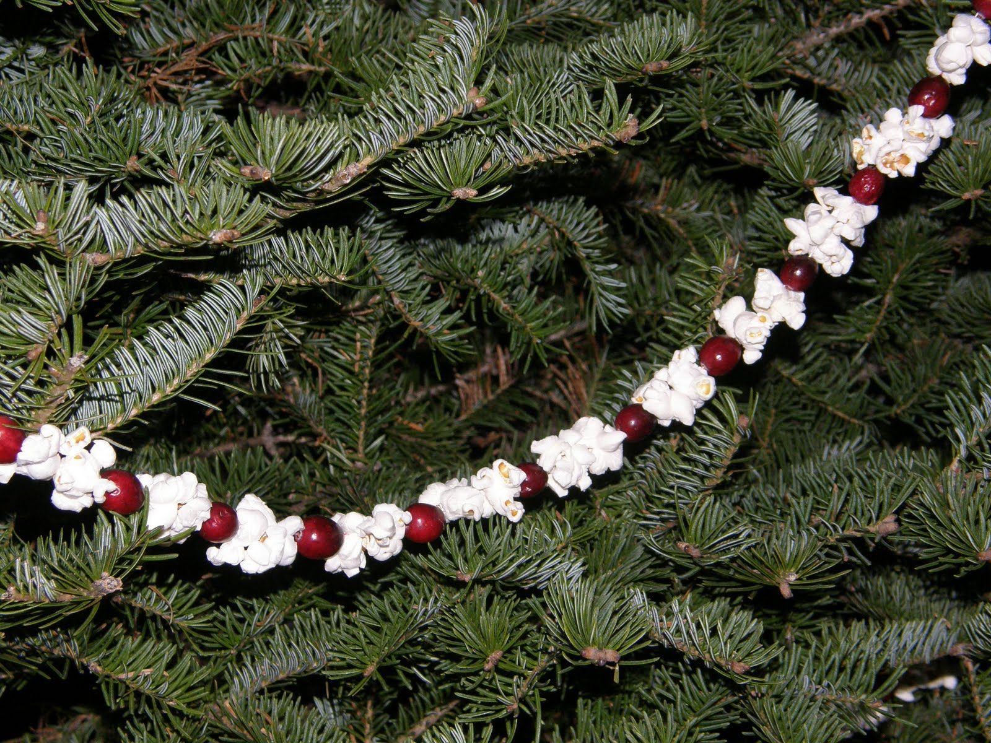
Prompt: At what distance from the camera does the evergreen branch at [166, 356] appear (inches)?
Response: ~18.3 inches

